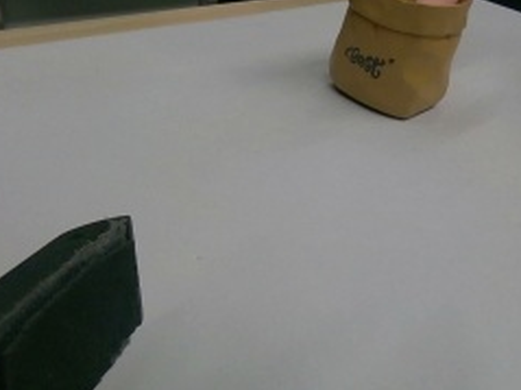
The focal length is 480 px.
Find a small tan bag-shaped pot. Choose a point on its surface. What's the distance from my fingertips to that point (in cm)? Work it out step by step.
Where the fingertips would meet: at (367, 233), depth ≈ 11.4 cm
Small tan bag-shaped pot: at (395, 44), depth ≈ 29.5 cm
Forward = object depth − fingertip depth = 29.5 − 11.4 = 18.1 cm
Right of the fingertips ≈ 3.3 cm
Down from the fingertips ≈ -10.6 cm
Straight-line distance = √(forward² + right² + down²) = √(18.1² + 3.3² + (-10.6)²) = 21.2 cm
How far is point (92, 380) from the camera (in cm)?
7.1
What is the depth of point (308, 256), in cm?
20.7
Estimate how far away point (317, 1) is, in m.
0.602
